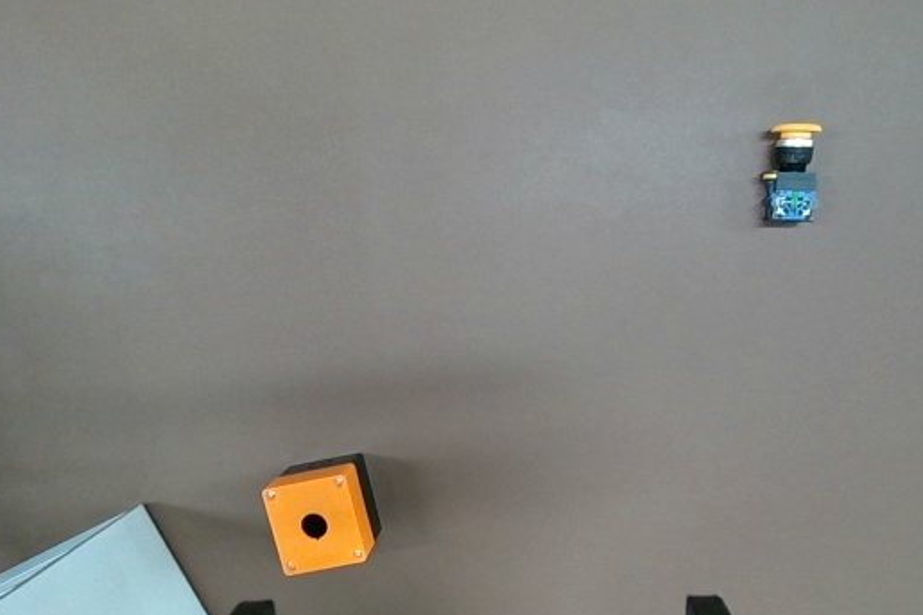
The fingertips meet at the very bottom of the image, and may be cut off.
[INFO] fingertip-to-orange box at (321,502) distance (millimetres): 440
